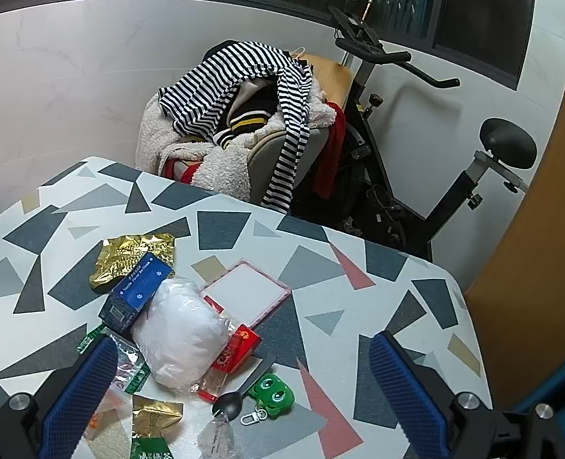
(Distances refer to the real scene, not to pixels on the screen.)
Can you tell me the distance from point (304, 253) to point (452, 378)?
345 mm

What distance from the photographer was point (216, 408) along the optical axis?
0.979ft

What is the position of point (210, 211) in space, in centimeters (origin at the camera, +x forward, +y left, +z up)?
(62.4, 14.5, 3.7)

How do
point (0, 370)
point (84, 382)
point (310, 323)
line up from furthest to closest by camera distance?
point (310, 323), point (0, 370), point (84, 382)

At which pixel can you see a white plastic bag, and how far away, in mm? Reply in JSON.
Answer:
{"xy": [183, 336], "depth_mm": 288}

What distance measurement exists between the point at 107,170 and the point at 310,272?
21.35 inches

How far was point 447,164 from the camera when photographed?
1146 mm

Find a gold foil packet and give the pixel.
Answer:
[132,259]

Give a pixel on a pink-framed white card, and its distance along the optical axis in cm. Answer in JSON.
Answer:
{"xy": [247, 298], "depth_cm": 44.5}

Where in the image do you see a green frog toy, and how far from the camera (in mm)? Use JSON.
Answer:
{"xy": [272, 394], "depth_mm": 312}

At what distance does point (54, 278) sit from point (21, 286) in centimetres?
5.9

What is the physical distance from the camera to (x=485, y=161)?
78.8 cm

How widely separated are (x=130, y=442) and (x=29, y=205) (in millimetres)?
537

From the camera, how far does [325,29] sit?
4.312 ft

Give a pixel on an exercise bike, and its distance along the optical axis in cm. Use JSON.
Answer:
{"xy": [447, 205], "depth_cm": 91.9}

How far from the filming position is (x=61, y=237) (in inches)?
18.07

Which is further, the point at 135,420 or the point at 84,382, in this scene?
the point at 135,420

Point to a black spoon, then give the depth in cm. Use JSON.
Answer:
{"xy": [227, 402], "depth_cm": 30.4}

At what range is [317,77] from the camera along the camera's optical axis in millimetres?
968

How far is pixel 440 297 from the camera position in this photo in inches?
22.01

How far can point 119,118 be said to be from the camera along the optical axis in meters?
1.07

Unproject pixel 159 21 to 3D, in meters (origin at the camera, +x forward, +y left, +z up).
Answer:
(0.921, 0.430, 0.796)

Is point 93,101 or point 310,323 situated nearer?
point 310,323
